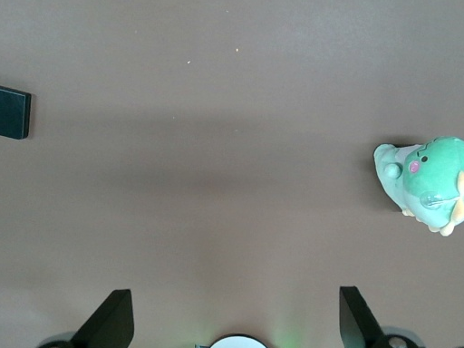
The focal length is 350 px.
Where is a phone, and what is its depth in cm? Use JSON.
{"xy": [6, 111], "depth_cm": 60.1}
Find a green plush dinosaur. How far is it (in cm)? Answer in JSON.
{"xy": [434, 181], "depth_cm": 44.5}
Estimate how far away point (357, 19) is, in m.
0.55
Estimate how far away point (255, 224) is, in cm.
65.7
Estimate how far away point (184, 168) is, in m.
0.63
